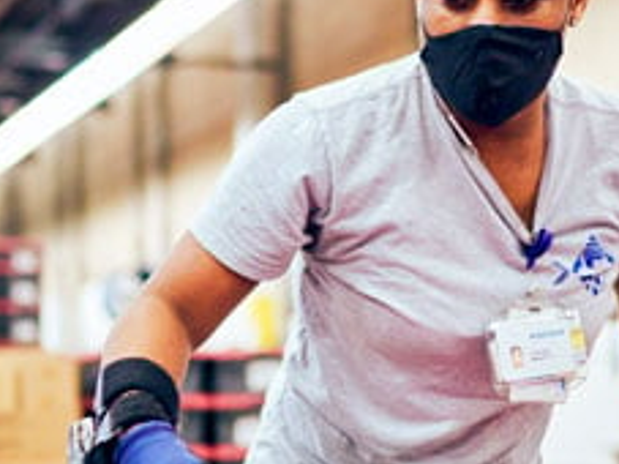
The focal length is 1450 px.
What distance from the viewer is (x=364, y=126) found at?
1.94 m

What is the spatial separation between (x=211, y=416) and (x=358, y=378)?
4802 millimetres

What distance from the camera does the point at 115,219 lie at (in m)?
12.1

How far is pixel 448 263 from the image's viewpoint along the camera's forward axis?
1926 millimetres

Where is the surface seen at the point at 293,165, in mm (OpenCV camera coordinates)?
(-21, -86, 1866)

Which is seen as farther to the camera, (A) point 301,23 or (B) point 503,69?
(A) point 301,23

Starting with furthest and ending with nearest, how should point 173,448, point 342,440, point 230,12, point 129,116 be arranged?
point 129,116, point 230,12, point 342,440, point 173,448

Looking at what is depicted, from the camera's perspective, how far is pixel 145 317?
6.14ft

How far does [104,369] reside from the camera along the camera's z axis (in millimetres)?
1834

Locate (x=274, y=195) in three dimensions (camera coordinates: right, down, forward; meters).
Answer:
(-0.05, -0.05, 1.86)

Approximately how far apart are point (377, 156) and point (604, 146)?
14.1 inches

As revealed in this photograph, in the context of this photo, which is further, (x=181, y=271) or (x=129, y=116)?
(x=129, y=116)

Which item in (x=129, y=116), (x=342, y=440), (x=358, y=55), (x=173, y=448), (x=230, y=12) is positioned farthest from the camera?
(x=129, y=116)

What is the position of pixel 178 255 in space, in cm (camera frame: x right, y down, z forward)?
(-18, 3, 193)

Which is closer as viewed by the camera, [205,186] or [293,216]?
[293,216]

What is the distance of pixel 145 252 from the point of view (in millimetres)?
11189

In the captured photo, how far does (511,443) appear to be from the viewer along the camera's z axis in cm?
204

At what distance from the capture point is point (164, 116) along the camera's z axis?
430 inches

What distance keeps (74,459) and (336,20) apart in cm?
637

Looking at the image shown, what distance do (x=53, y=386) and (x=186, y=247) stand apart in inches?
172

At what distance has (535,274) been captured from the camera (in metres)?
1.96

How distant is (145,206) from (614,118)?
9325 millimetres

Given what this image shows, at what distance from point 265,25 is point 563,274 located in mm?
7184
